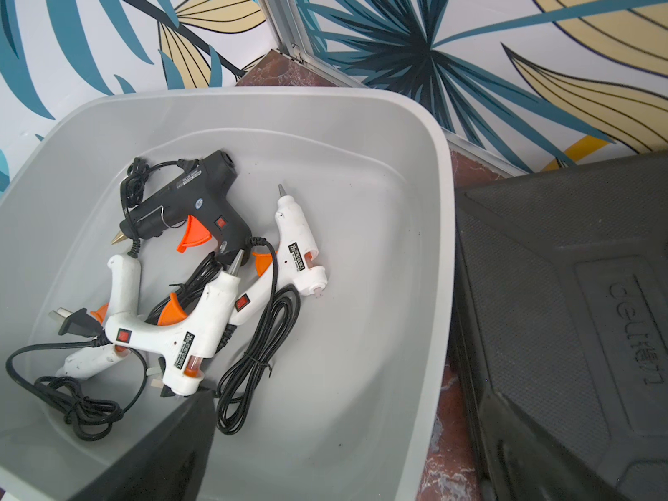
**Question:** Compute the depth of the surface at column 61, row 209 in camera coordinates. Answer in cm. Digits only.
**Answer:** 36.3

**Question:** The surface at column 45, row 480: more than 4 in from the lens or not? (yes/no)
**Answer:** Yes

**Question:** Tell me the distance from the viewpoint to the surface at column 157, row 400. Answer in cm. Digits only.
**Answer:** 28.6

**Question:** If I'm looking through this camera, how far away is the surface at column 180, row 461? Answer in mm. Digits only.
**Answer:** 81

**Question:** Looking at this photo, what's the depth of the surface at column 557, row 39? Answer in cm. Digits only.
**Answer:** 20.5

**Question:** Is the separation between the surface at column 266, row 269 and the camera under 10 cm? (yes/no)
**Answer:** No

